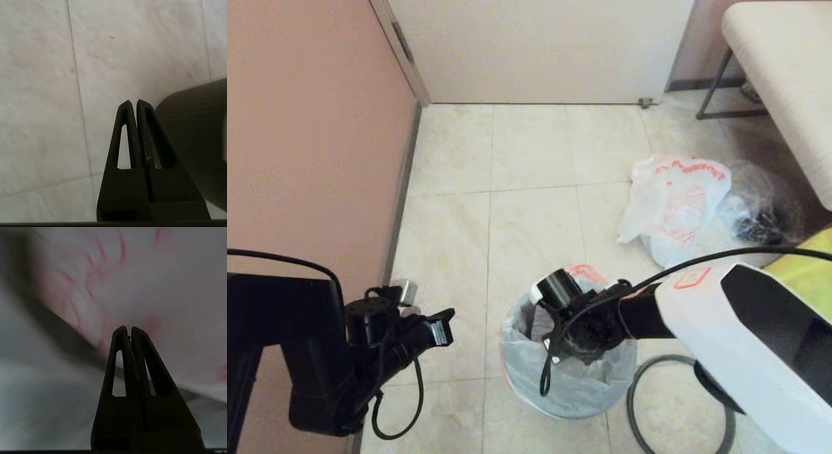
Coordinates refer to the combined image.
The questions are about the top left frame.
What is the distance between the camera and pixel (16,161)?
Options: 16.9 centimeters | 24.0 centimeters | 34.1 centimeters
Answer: 34.1 centimeters
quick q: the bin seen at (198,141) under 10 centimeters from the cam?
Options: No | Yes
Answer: No
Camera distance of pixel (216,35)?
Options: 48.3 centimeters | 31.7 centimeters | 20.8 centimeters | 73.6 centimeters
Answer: 48.3 centimeters
